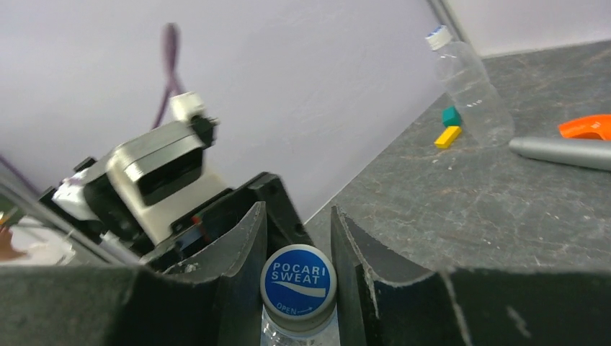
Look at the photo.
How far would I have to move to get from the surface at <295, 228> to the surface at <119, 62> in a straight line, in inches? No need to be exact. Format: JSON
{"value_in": 25}
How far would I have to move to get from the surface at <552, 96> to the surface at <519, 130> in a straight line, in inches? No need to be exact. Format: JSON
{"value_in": 3}
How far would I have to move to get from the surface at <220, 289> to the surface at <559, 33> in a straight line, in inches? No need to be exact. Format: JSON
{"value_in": 31}
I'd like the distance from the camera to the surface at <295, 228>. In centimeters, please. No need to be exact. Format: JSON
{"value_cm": 21}
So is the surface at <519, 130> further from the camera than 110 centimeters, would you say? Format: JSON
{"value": false}
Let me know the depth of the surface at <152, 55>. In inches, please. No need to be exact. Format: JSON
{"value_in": 26}
